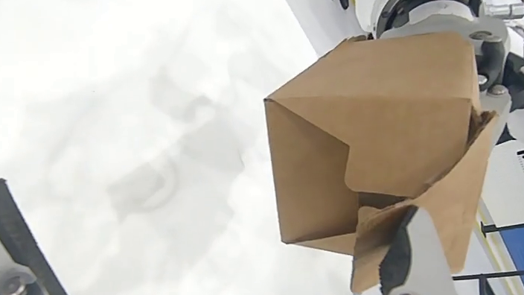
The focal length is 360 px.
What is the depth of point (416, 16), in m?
0.23
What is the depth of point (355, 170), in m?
0.13
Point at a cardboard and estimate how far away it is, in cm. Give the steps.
Location: (380, 128)
Edge pixels: (274, 175), (492, 148)
Apparent span = sqrt((492 - 274)^2 + (175 - 148)^2) = 220 px
Real span ≈ 8.0 cm
Distance from the camera = focal length * real span / apparent span = 360 * 8.0 / 220 = 13.1 cm
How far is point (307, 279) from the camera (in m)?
0.49
